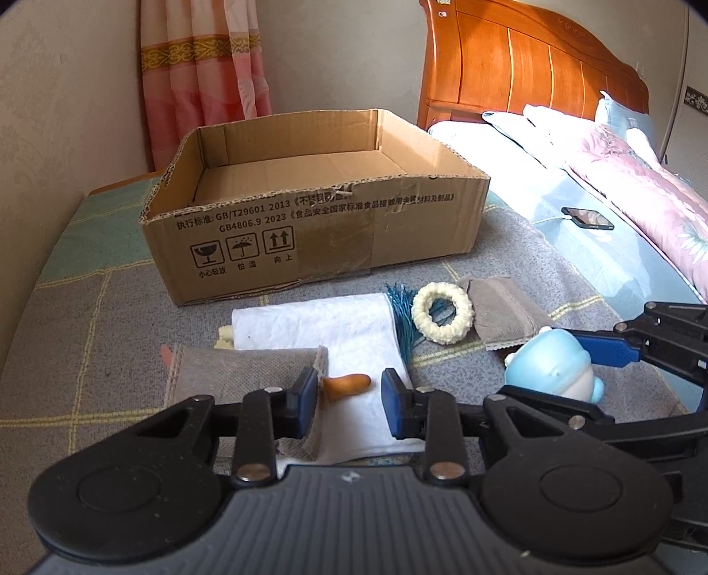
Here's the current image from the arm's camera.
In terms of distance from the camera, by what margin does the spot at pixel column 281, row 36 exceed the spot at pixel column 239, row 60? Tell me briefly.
About 240 millimetres further away.
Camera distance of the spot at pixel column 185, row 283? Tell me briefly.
Its depth is about 208 millimetres.
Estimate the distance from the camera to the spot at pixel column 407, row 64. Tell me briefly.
Maybe 1038 millimetres.
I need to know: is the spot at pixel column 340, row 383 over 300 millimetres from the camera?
No
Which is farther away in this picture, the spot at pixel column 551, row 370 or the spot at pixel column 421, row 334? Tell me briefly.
The spot at pixel column 421, row 334, by depth.
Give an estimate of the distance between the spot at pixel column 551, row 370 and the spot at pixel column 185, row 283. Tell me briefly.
They're about 224 millimetres apart.
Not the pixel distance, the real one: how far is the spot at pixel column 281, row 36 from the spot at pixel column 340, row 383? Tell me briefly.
roughly 1203 millimetres
